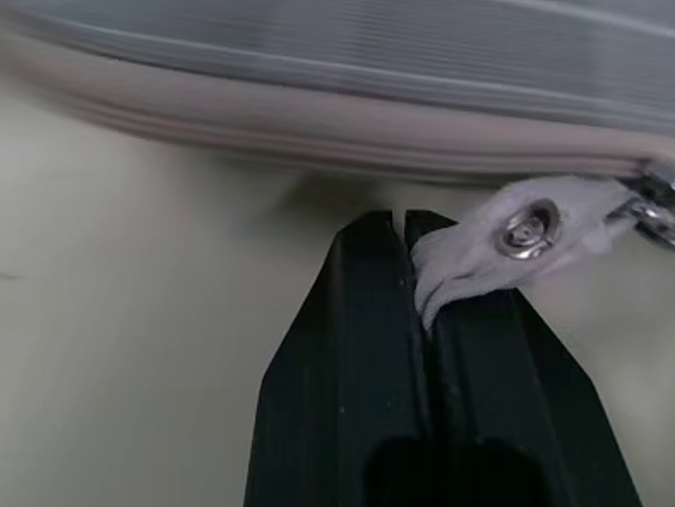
The camera sees the spot at (639,156) at a depth of 81 mm.
From the lens, the spot at (461,417) is about 63 mm away.
The spot at (410,295) lies at roughly 70 mm from the camera.
The distance separating the spot at (639,156) and the spot at (226,65) is roughly 53 mm.
